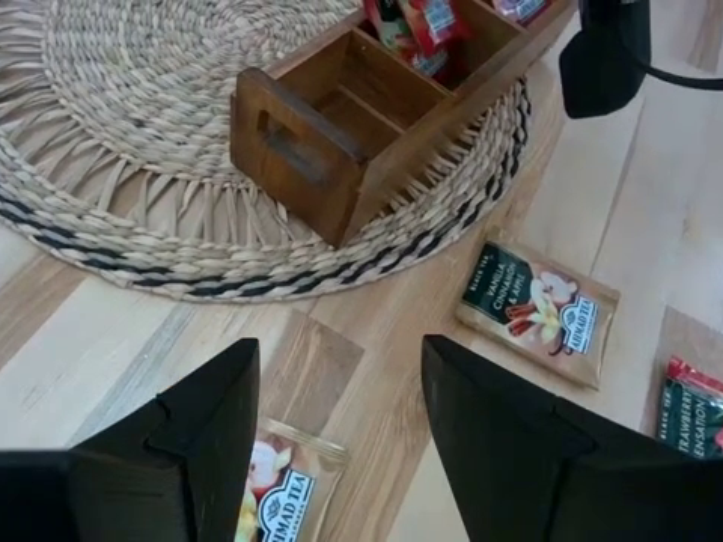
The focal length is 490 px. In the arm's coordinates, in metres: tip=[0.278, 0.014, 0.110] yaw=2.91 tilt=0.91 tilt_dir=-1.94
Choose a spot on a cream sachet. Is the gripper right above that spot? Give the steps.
Cream sachet: pixel (274, 485)
Where the gripper would land: (280, 458)
Offset right in the image: about -0.002 m
Offset up in the image: about -0.010 m
Image right, in the arm's axes = (cos(yaw), sin(yaw)) = (cos(2.91), sin(2.91)) = (-0.973, 0.230)
Image up, in the arm's axes = (-sin(yaw), cos(yaw)) = (-0.230, -0.973)
Move = offset right * image right + offset up * image up = -0.002 * (-0.973, 0.230) + (-0.010) * (-0.230, -0.973) = (0.004, 0.009) m
New position = tip + move = (0.278, 0.014) + (0.004, 0.009) = (0.282, 0.023) m
Distance to move = sqrt(0.004^2 + 0.009^2) = 0.010 m
Lined up (within 0.02 m)? 0.010 < 0.02, so yes
